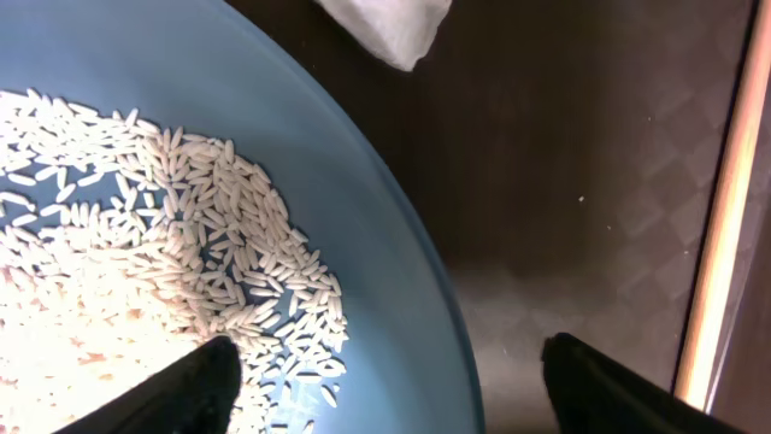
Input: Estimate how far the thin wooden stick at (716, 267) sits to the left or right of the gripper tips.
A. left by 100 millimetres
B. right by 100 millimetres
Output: B
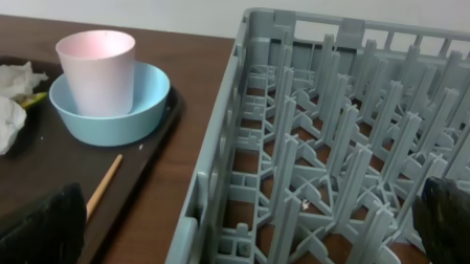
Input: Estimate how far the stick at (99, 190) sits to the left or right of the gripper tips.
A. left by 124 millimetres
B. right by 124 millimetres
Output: A
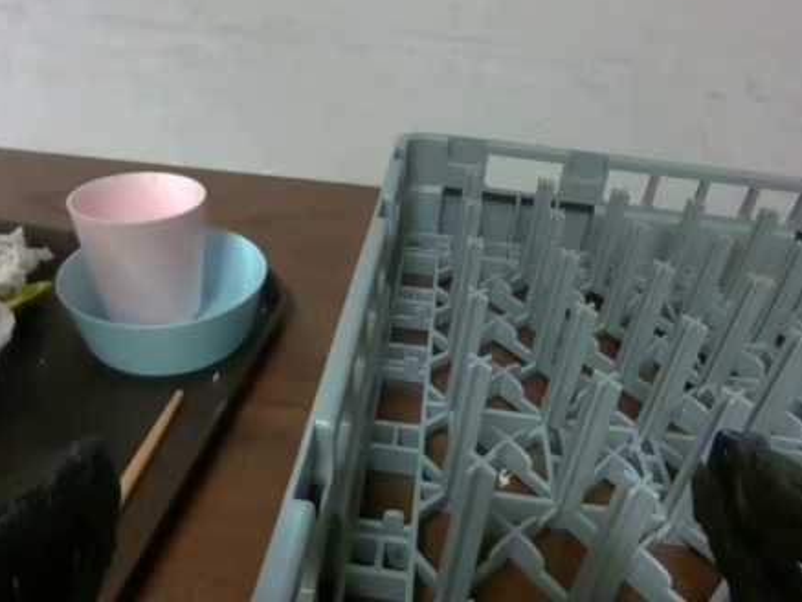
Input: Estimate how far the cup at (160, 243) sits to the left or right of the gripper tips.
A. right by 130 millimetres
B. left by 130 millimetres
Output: B
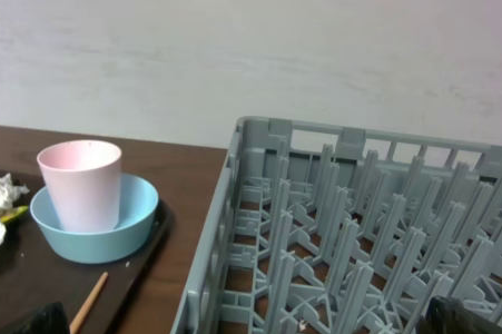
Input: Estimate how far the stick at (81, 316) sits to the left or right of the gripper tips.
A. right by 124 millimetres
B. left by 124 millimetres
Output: B
